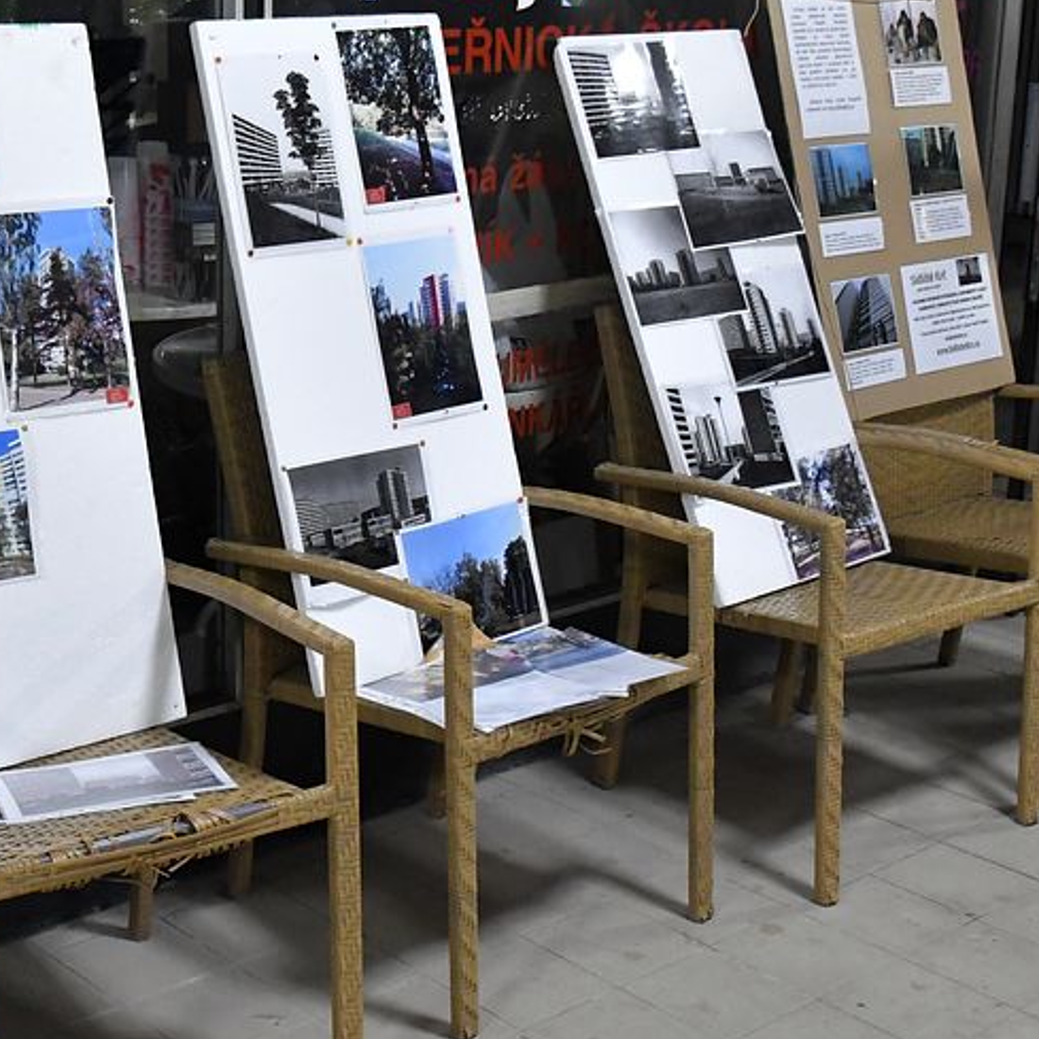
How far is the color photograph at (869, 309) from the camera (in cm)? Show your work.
Edges: (857, 278), (871, 349)
Actual size ≈ 13.6 cm
Apparent size = √((871 - 857)² + (349 - 278)²) = 72 px
Focal length ≈ 1980 px
Depth = focal length · actual size / apparent size = 1980 · 13.6 / 72 = 374.0 cm
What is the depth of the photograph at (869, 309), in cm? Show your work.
Edges: (858, 278), (873, 348)
Actual size ≈ 13.5 cm
Apparent size = √((873 - 858)² + (348 - 278)²) = 72 px
Depth = focal length · actual size / apparent size = 1980 · 13.5 / 72 = 371.2 cm
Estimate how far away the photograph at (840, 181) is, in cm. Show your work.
Edges: (844, 144), (844, 215)
Actual size ≈ 13.3 cm
Apparent size = 215 - 144 = 71 px
Depth = focal length · actual size / apparent size = 1980 · 13.3 / 71 = 370.9 cm
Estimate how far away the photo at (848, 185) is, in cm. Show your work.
Edges: (841, 145), (847, 215)
Actual size ≈ 13.2 cm
Apparent size = √((847 - 841)² + (215 - 145)²) = 70 px
Depth = focal length · actual size / apparent size = 1980 · 13.2 / 70 = 373.4 cm
